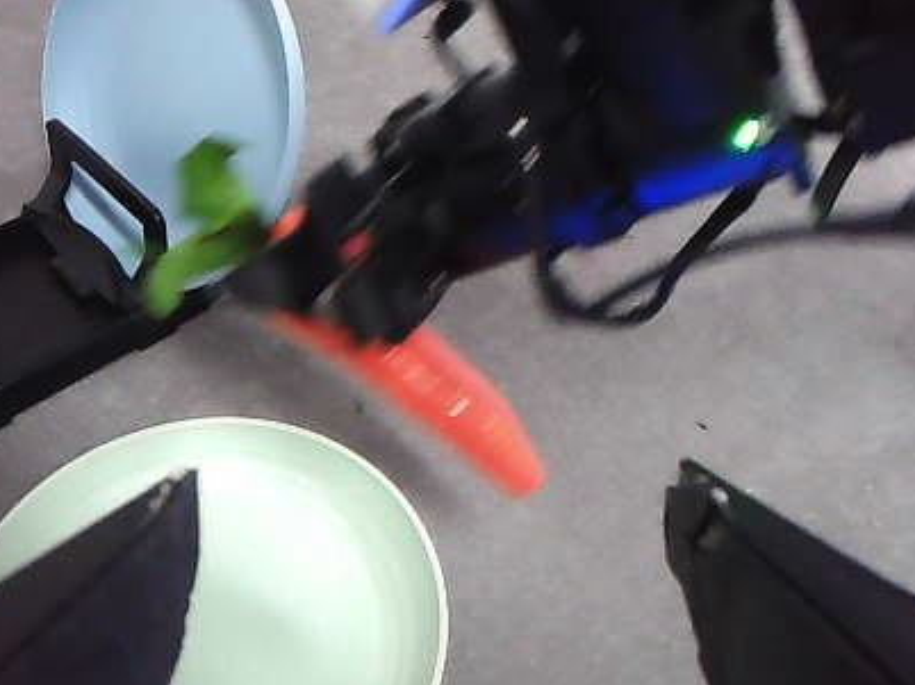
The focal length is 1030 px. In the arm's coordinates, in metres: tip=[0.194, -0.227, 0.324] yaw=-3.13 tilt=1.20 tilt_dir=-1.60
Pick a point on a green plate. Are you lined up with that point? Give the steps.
Green plate: pixel (262, 645)
Where the gripper would land if lowered straight down: below the picture
Offset right in the picture ≈ -0.048 m
Offset up in the picture ≈ 0.145 m
Picture right, in the arm's axes = (cos(yaw), sin(yaw)) = (cos(-3.13), sin(-3.13)) = (-1.000, -0.012)
Picture up, in the arm's axes = (-sin(yaw), cos(yaw)) = (0.012, -1.000)
Move = offset right × picture right + offset up × picture up = -0.048 × (-1.000, -0.012) + 0.145 × (0.012, -1.000) = (0.050, -0.144) m
New position = tip + move = (0.194, -0.227) + (0.050, -0.144) = (0.244, -0.371) m
Length of the move = √(0.050² + (-0.144)²) = 0.152 m
Lined up (within 0.02 m)? 0.152 ≥ 0.02, so no
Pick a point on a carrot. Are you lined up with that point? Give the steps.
Carrot: pixel (435, 399)
Where the gripper would land if lowered straight down: below the picture
Offset right in the picture ≈ 0.021 m
Offset up in the picture ≈ 0.235 m
Picture right, in the arm's axes = (cos(yaw), sin(yaw)) = (cos(-3.13), sin(-3.13)) = (-1.000, -0.012)
Picture up, in the arm's axes = (-sin(yaw), cos(yaw)) = (0.012, -1.000)
Move = offset right × picture right + offset up × picture up = 0.021 × (-1.000, -0.012) + 0.235 × (0.012, -1.000) = (-0.018, -0.235) m
New position = tip + move = (0.194, -0.227) + (-0.018, -0.235) = (0.176, -0.462) m
Length of the move = √((-0.018)² + (-0.235)²) = 0.236 m
Lined up (within 0.02 m)? 0.236 ≥ 0.02, so no
